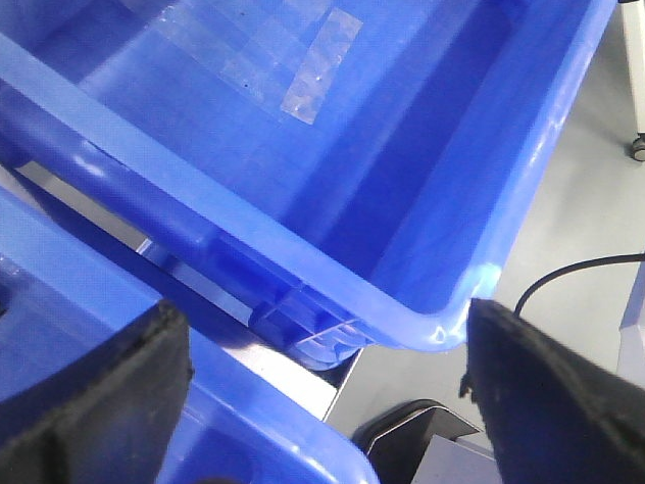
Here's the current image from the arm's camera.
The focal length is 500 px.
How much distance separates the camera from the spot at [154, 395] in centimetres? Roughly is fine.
about 10 centimetres
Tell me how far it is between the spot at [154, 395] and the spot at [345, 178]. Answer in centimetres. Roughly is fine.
about 32 centimetres
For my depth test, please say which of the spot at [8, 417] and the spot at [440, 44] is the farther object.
the spot at [440, 44]
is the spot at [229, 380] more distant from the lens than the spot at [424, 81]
no
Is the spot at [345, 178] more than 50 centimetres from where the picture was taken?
no
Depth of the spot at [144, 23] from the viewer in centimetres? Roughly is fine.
about 39 centimetres
